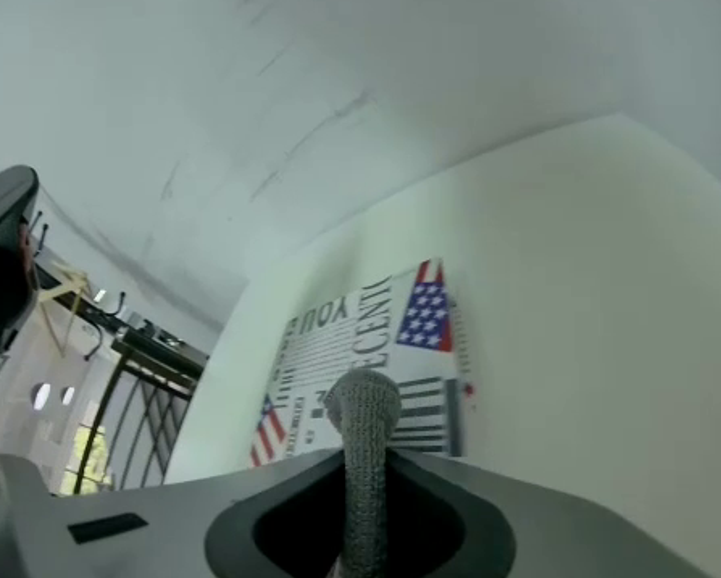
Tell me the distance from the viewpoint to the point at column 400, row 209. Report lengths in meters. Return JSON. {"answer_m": 0.327}
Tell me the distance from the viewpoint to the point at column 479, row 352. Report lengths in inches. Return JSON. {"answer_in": 5.4}
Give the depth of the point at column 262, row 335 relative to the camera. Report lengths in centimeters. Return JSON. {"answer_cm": 36.6}
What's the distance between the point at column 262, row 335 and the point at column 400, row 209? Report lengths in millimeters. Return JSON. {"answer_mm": 278}
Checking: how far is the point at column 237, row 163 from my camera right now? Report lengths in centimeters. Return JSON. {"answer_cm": 38.3}
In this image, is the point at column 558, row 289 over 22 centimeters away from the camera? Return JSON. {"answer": false}
